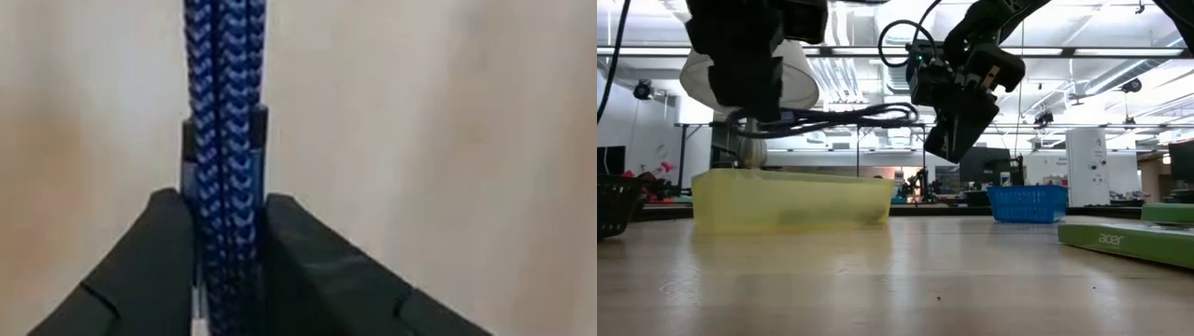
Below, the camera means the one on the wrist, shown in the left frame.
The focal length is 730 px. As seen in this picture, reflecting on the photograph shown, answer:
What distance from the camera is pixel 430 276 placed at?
0.789ft

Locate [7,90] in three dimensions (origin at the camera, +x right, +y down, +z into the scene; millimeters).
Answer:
(-77, -20, 182)

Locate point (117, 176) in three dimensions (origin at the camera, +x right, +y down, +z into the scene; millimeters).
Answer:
(-50, 2, 196)

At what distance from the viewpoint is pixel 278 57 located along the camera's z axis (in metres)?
0.21

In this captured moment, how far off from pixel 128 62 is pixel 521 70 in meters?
0.13

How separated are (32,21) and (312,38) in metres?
0.08

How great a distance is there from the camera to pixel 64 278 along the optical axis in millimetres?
192

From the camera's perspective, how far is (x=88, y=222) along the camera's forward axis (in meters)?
0.19

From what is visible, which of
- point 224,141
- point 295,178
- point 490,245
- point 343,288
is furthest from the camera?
point 490,245

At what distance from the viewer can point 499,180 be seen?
24.9cm

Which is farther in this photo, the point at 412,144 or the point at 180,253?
the point at 412,144

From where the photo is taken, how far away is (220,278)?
10.2 cm

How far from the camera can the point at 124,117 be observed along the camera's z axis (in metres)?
0.20

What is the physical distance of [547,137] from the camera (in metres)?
0.26

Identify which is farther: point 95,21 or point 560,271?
point 560,271

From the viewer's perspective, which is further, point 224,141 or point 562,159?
point 562,159

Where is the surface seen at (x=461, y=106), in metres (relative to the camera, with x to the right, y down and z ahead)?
(0.050, -0.020, 0.242)

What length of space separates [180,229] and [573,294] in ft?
0.67

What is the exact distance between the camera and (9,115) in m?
0.18

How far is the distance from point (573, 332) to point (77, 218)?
170 mm

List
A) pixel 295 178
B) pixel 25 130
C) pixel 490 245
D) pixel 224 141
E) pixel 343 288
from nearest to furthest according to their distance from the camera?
1. pixel 343 288
2. pixel 224 141
3. pixel 25 130
4. pixel 295 178
5. pixel 490 245

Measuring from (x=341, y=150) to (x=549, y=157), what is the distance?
0.08m

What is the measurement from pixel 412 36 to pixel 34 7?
0.12 metres
